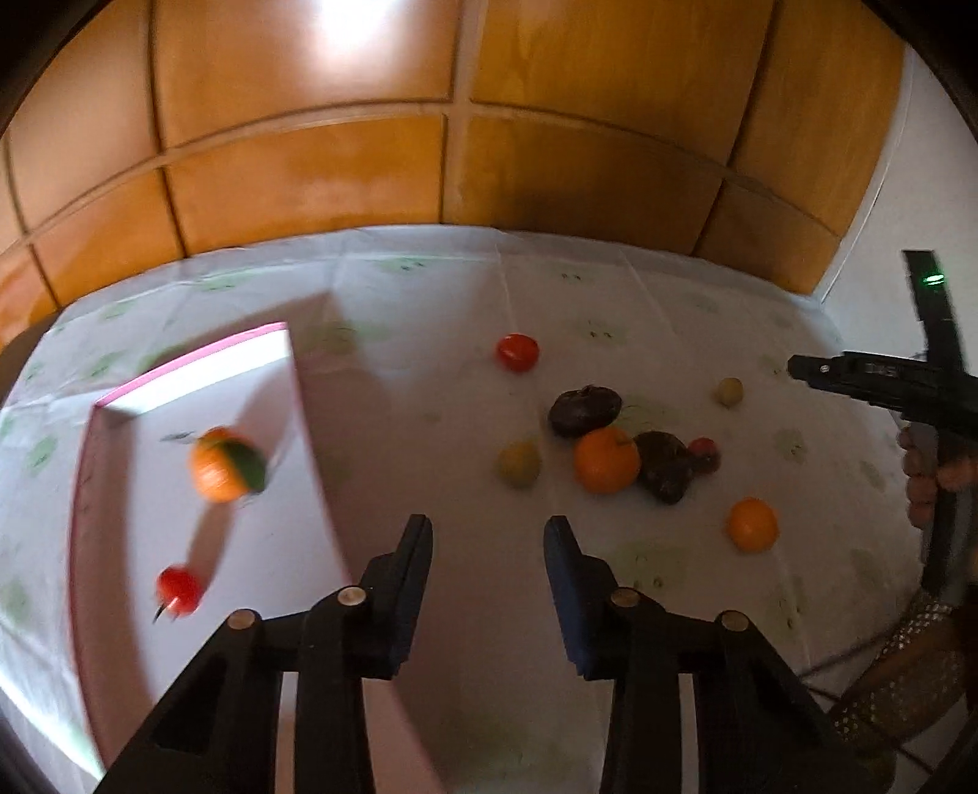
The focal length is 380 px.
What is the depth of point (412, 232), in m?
0.38
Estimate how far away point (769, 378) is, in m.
0.32
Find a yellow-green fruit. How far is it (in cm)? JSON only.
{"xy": [520, 465], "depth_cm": 20.3}
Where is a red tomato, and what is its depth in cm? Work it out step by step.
Pixel: (517, 352)
Endpoints: (496, 346), (537, 359)
Apparent span = √((537 - 496)² + (359 - 346)²) = 43 px
True span ≈ 3.1 cm
Distance from the camera = focal length × true span / apparent span = 380 × 3.1 / 43 = 27.4 cm
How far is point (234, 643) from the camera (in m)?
0.05
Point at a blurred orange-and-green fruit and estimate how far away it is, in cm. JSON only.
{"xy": [227, 465], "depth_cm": 15.7}
